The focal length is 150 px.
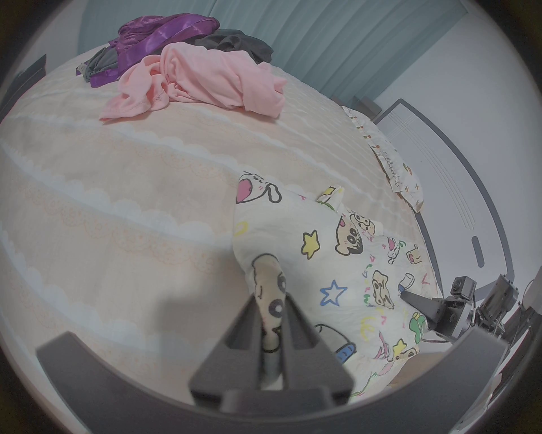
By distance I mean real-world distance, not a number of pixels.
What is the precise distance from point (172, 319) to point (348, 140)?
599mm

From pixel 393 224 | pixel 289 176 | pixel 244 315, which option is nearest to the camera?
pixel 244 315

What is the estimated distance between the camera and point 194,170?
0.389ft

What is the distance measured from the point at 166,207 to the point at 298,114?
363 mm

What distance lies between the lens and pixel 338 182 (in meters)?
0.235

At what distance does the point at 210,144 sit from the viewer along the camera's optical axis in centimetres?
13.9

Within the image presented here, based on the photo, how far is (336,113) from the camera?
636 mm

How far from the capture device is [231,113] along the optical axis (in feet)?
0.592

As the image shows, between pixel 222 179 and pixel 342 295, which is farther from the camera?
pixel 222 179

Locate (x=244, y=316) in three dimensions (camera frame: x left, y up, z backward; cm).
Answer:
(1.3, -5.0, -6.5)

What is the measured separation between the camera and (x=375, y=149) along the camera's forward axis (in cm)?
57.9

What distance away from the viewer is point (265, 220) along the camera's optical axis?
0.100m

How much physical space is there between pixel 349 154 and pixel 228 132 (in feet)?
1.128

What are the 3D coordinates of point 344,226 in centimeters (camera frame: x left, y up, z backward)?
(-7.2, -0.9, -13.3)

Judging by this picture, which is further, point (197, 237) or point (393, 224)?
point (393, 224)

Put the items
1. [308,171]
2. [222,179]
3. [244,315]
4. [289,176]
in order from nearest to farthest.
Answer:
1. [244,315]
2. [222,179]
3. [289,176]
4. [308,171]

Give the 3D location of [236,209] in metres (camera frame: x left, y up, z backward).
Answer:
(0.025, 0.006, -0.108)

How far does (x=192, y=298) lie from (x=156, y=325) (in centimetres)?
2.9

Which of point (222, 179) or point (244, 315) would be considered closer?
point (244, 315)

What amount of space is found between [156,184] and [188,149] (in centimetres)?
4.9

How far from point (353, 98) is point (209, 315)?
1890 mm

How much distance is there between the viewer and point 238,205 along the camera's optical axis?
106 mm

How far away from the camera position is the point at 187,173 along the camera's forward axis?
0.375 feet
